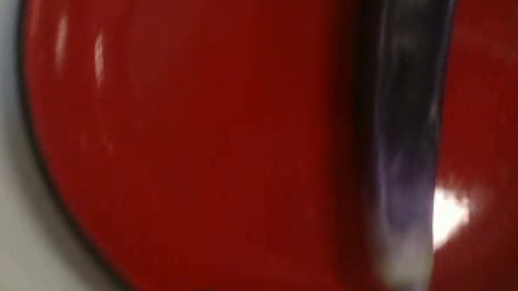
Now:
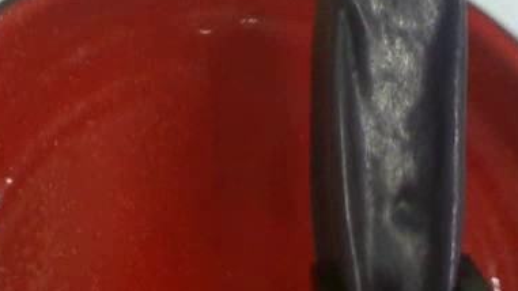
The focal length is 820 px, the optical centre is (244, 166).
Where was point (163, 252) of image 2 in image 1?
[267, 5]
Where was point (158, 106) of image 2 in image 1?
out of view
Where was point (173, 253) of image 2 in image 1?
[275, 7]
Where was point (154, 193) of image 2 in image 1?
out of view
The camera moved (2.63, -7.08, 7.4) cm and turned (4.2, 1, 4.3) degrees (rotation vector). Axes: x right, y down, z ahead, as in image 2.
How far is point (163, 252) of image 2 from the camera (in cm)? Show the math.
Match in image 1: (267, 5)
Lens distortion: small
Without the rotation = (267, 5) rotated by (-4.2, -1, -4.3) degrees = (243, 66)
Parallax in y = 66 - 252 = -186 px
Pixels from centre = 66 - 166 = -100 px
Depth = (focal length · move down - pixels from centre · move ahead) / parallax = (820 · (-7.08) - (-100) · 7.4) / (-186) = (-5805.6 - (-740)) / (-186) = -5065.6 / (-186) = 27.2 cm
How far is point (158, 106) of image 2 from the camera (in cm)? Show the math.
Match in image 1: out of view, so can't triangulate
Depth by eye ≈ 28.0 cm
